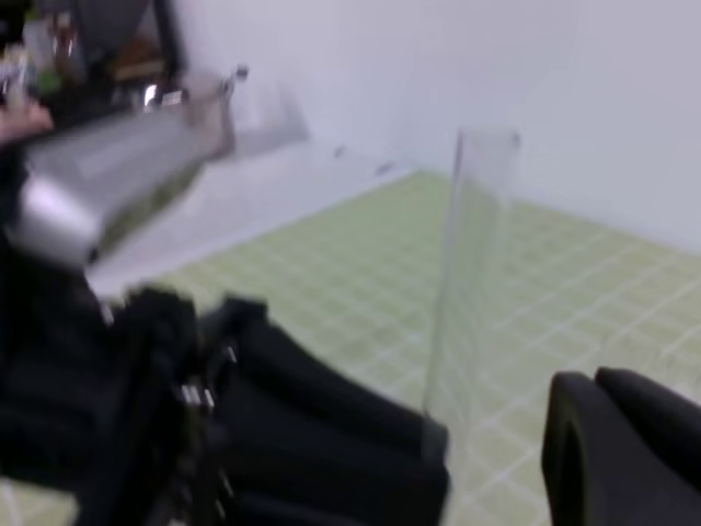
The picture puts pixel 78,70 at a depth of 5.9 feet.
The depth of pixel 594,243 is 2.7 feet.
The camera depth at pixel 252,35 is 4.5 feet.
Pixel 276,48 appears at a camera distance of 4.3 feet.
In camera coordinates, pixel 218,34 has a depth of 4.9 feet.
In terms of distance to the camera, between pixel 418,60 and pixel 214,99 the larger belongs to pixel 214,99.
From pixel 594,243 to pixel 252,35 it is 2.8 feet.
